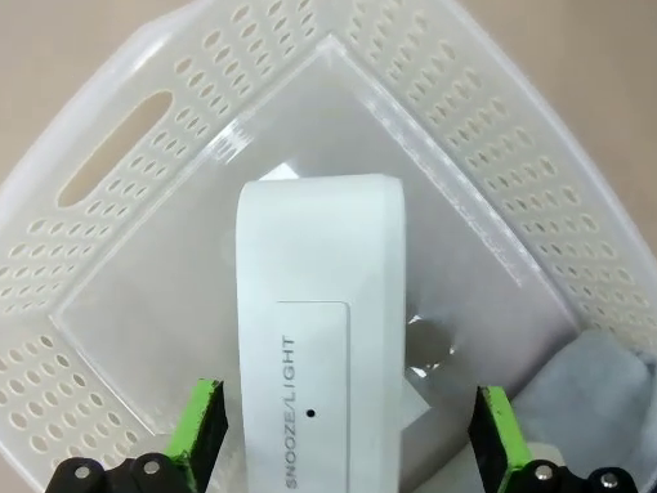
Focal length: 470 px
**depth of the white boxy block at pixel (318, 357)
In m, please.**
Approximately 0.133 meters.

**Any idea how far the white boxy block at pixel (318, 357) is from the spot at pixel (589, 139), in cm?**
Approximately 17.1 centimeters.

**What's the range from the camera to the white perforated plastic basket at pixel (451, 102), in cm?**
Approximately 15.7 centimeters.

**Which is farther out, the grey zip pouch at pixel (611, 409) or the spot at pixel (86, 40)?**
The spot at pixel (86, 40).

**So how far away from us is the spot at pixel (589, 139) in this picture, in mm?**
Approximately 201 millimeters.

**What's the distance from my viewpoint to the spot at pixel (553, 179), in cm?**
Approximately 13.8 centimeters.

